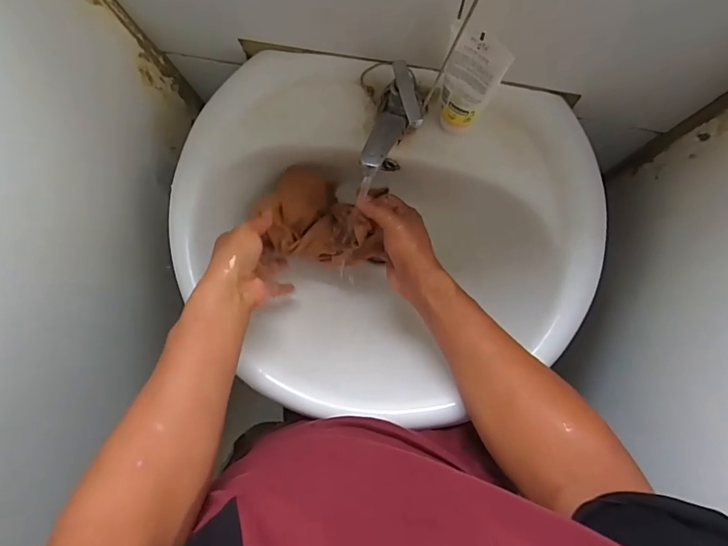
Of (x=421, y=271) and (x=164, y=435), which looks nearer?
(x=164, y=435)

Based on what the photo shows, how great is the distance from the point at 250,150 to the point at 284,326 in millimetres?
221

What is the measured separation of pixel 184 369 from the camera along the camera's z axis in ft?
1.17

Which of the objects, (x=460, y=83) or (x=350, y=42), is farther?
(x=350, y=42)

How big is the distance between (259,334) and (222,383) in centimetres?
18.3

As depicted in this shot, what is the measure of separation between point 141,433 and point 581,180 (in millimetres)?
470

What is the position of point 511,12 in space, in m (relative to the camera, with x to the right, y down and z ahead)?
(0.194, -0.345, 0.574)

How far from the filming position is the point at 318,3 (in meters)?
0.52

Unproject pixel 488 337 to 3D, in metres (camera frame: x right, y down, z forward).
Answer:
(0.116, 0.059, 0.423)

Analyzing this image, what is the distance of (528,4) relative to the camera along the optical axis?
55.6 cm

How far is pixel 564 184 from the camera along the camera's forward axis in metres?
0.48

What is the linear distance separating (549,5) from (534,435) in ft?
1.64

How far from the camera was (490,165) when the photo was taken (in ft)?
1.61

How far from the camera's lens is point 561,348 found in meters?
0.46

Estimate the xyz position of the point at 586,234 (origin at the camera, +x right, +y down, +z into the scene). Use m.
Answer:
(0.232, -0.041, 0.470)

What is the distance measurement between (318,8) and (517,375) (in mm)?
466

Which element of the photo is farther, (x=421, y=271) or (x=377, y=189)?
(x=377, y=189)

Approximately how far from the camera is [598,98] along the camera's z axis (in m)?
0.55

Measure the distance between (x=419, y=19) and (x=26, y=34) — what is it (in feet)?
1.30

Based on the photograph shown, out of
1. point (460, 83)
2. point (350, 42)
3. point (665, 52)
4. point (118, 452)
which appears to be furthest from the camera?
point (350, 42)

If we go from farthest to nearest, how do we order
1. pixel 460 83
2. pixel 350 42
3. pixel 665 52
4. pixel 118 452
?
pixel 350 42
pixel 665 52
pixel 460 83
pixel 118 452

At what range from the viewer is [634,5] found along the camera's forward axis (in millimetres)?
463

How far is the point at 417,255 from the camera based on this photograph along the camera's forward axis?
1.509 feet
